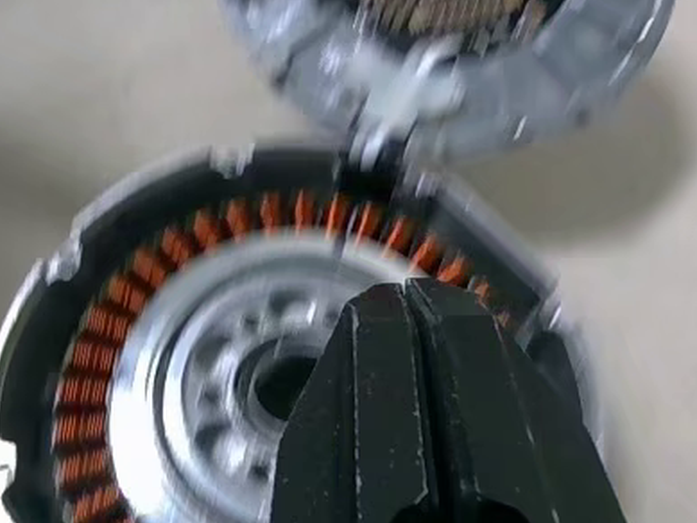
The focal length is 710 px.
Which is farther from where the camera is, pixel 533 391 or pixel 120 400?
pixel 120 400

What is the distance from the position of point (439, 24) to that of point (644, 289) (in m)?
0.073

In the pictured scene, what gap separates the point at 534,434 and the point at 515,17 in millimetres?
96

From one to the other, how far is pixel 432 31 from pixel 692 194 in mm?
80

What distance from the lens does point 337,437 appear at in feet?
0.229

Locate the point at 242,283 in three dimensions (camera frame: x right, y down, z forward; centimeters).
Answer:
(-1.8, 0.4, 12.0)

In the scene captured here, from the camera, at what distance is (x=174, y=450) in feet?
0.367

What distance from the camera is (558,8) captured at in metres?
0.138

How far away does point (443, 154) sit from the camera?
133mm

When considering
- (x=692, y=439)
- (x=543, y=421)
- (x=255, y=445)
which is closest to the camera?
(x=543, y=421)

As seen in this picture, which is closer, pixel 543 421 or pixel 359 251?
pixel 543 421

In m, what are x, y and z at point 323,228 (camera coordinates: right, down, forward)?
(-0.005, -0.006, 0.125)

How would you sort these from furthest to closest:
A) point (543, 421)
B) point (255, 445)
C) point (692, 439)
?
point (692, 439)
point (255, 445)
point (543, 421)

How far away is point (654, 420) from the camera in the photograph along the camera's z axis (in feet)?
0.475

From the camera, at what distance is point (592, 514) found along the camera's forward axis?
6.3 centimetres

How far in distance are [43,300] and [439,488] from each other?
0.253 ft

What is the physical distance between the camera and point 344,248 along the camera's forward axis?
0.405ft

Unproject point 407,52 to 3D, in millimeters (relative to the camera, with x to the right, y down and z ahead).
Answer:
(11, -40, 135)

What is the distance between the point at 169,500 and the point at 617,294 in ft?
0.336

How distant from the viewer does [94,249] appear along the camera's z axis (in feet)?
0.387

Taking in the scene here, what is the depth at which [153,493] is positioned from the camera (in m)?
0.110

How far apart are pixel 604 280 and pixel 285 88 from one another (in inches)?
3.21

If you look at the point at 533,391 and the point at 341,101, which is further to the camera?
the point at 341,101
